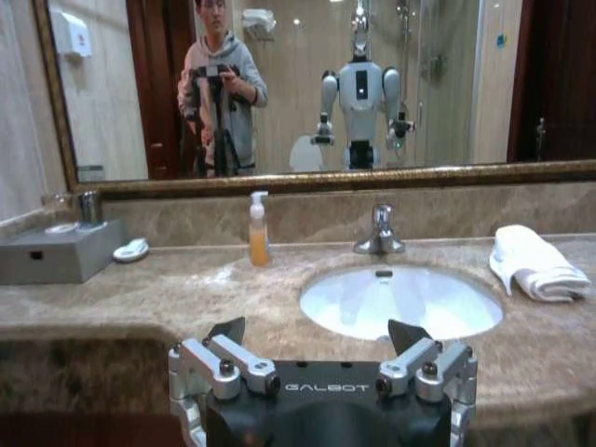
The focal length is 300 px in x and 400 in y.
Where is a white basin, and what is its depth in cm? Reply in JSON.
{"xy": [400, 304], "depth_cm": 70.3}
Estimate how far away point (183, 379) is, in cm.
14.8
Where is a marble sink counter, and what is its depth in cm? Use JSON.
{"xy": [140, 297], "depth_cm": 65.3}
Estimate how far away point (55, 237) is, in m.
0.767
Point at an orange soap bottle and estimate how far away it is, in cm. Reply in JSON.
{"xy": [258, 232], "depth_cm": 75.3}
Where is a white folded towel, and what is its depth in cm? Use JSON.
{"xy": [535, 265], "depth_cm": 56.1}
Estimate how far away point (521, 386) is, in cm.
38.8
